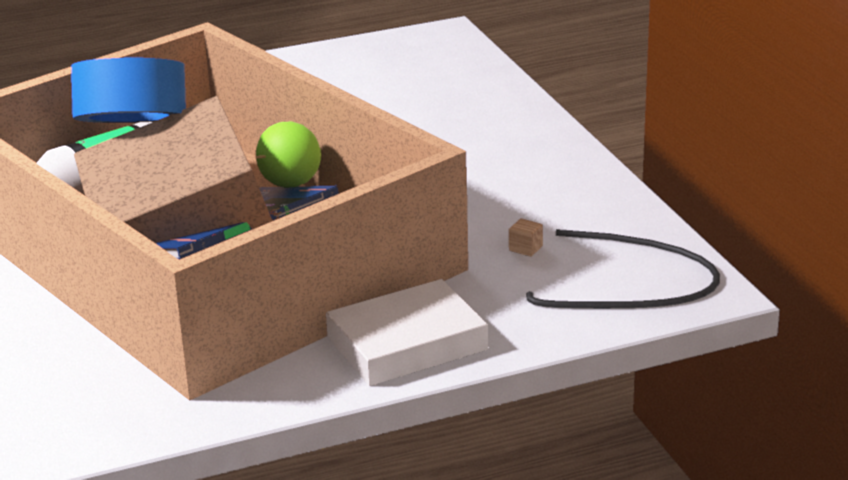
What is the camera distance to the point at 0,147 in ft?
4.900

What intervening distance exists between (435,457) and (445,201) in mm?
966

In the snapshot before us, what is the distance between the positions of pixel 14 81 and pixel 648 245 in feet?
7.460

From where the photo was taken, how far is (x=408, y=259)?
1464mm

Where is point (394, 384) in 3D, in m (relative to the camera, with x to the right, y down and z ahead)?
(-0.024, 0.117, 1.368)

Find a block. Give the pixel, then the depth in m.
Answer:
(525, 237), 1.530 m

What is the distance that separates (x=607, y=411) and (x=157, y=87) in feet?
3.696

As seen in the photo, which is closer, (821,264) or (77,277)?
(77,277)

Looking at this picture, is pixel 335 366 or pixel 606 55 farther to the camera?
pixel 606 55

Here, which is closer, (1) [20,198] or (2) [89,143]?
(1) [20,198]

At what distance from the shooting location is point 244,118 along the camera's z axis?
1.711m

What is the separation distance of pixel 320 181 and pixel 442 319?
291 millimetres

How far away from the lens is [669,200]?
2.198 m

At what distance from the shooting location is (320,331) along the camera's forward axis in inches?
56.13

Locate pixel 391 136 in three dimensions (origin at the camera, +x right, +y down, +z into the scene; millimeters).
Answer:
(-29, -93, 1518)

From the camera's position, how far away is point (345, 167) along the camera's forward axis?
1.596m

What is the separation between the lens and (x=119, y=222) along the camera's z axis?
4.490 ft

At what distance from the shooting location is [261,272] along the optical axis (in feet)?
4.450
